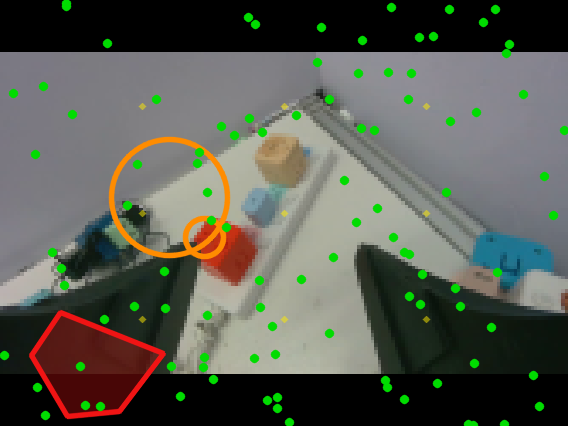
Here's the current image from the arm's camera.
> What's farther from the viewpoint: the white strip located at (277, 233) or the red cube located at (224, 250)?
the white strip
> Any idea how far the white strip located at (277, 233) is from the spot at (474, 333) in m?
0.359m
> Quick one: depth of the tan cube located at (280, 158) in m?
0.416m
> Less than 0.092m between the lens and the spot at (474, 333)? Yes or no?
yes
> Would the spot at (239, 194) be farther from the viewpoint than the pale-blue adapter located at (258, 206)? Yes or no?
yes
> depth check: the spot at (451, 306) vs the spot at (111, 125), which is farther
the spot at (111, 125)
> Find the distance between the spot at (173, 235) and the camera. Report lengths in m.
0.527m
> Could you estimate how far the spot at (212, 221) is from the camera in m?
0.386m
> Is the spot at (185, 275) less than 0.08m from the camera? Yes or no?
no
